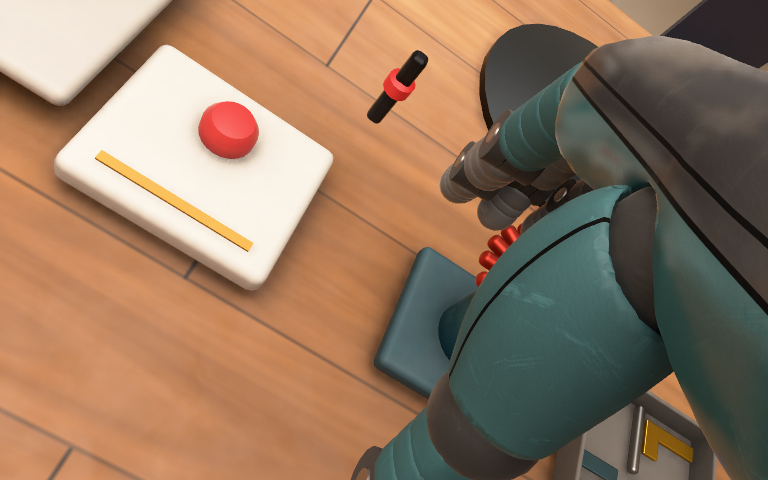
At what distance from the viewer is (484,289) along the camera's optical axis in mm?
102

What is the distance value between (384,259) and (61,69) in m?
0.259

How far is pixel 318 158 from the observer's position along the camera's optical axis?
47.2 cm

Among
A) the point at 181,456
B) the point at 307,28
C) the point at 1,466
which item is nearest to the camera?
the point at 1,466

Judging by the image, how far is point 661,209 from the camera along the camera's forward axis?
0.080 meters

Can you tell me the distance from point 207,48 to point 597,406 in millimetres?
479

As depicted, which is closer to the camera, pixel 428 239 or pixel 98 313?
pixel 98 313

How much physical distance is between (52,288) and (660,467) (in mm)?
489

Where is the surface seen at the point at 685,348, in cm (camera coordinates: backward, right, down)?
(-7.2, 3.4, 1.2)

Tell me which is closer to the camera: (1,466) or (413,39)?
(1,466)

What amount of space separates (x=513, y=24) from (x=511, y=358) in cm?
68.6

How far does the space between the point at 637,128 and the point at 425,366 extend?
370 mm

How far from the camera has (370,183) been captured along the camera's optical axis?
20.63 inches

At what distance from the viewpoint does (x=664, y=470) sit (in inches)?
21.03

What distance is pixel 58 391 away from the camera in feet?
1.171

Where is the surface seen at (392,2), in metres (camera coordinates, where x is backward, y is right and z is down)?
(-0.633, 0.009, -0.239)

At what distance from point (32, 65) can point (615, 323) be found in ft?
1.354

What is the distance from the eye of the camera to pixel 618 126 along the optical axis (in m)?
0.101

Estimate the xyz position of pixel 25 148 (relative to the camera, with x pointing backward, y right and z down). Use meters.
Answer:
(-0.404, -0.230, -0.059)

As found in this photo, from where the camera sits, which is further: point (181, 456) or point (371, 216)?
point (371, 216)

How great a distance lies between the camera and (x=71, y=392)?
360 mm

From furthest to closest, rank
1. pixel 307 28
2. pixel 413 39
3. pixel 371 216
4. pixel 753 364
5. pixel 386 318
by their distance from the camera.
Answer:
1. pixel 413 39
2. pixel 307 28
3. pixel 371 216
4. pixel 386 318
5. pixel 753 364

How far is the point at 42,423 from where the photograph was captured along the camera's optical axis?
0.347m
